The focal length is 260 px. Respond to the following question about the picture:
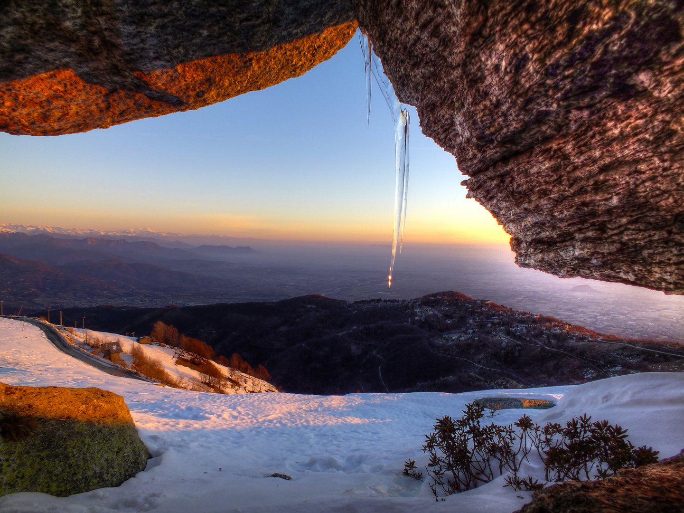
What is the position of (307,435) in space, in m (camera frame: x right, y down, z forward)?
(-1.12, 5.88, 8.51)

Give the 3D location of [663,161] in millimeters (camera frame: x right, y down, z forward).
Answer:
(2925, -862, 2359)

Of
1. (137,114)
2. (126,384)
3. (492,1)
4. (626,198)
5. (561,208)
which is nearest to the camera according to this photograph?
(492,1)

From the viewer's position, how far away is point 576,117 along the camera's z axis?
2451mm

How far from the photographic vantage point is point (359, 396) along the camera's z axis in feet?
49.9

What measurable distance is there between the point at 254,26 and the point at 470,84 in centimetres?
295

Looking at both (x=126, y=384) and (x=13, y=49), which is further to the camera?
(x=126, y=384)

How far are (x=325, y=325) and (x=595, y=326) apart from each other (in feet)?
230

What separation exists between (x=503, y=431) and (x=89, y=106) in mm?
8644

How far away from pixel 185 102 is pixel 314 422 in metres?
10.8

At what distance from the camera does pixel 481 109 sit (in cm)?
292

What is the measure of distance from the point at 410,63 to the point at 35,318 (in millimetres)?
40877

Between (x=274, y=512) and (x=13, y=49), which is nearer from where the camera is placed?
(x=13, y=49)

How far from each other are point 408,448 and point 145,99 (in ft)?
31.9

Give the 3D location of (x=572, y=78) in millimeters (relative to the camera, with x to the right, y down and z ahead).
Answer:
(1986, -1533, 2236)

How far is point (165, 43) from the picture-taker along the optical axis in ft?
11.2

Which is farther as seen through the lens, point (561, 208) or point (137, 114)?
point (137, 114)

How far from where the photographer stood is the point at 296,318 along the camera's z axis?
7475 cm

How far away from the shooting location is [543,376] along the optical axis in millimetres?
36594

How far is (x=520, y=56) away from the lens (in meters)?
2.32

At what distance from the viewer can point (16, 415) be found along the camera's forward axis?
13.0 feet

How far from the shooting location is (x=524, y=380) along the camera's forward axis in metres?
36.7

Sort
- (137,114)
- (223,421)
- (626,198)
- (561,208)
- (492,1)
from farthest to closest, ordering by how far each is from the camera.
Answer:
(223,421) > (137,114) > (561,208) > (626,198) > (492,1)
